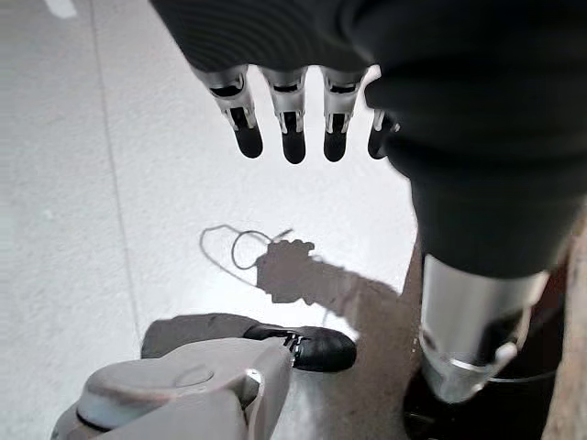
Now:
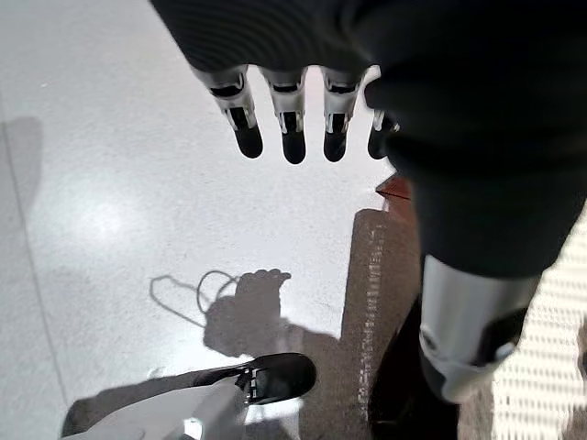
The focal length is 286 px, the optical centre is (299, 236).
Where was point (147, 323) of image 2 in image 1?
[210, 274]
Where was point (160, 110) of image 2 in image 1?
hidden
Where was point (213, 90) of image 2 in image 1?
on the gripper
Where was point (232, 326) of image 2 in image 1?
[284, 292]
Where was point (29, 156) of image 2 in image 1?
[124, 102]
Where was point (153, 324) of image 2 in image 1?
[215, 276]
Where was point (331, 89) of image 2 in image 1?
on the gripper
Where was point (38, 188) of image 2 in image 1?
[129, 134]
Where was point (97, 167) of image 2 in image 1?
[181, 120]
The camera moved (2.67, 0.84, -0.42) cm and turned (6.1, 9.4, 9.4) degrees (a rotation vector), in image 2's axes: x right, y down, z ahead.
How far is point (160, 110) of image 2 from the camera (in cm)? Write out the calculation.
In image 1: hidden, so can't triangulate
Depth by eye ≈ 59.7 cm
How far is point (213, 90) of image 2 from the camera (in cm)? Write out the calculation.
In image 1: it moves with the camera, so can't triangulate
Depth by eye ≈ 12.0 cm
